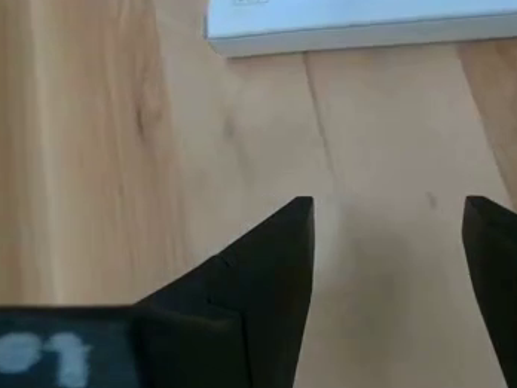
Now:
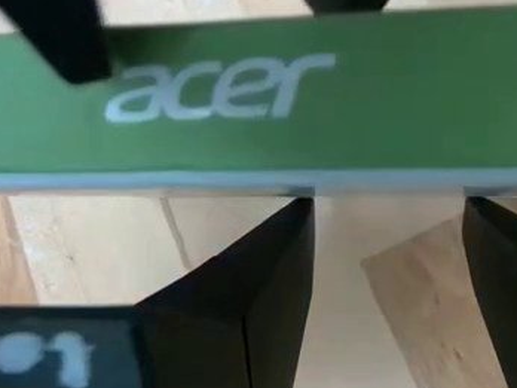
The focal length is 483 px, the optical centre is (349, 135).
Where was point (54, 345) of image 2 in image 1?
on the gripper
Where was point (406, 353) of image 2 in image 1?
[475, 119]
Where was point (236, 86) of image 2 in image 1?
moved
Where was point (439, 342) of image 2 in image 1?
[505, 113]
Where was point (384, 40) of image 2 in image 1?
moved
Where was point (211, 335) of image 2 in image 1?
on the gripper
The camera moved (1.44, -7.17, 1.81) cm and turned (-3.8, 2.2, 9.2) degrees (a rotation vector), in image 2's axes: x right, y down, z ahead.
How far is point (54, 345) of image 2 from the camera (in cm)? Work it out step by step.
In image 1: it moves with the camera, so can't triangulate
Depth ≈ 3.5 cm
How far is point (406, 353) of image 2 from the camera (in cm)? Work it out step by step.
In image 1: (475, 119)
Lens distortion: small
Corrected for the turn = (475, 119) rotated by (3.8, -2.2, -9.2) degrees = (449, 69)
Shift in y = 69 − 353 = -284 px
Pixels from centre = 69 − 135 = -66 px
Depth = (focal length × move down − pixels from centre × move ahead) / shift = (483 × (-7.17) − (-66) × 1.81) / (-284) = (-3463.11 − (-119.46)) / (-284) = -3343.65 / (-284) = 11.8 cm
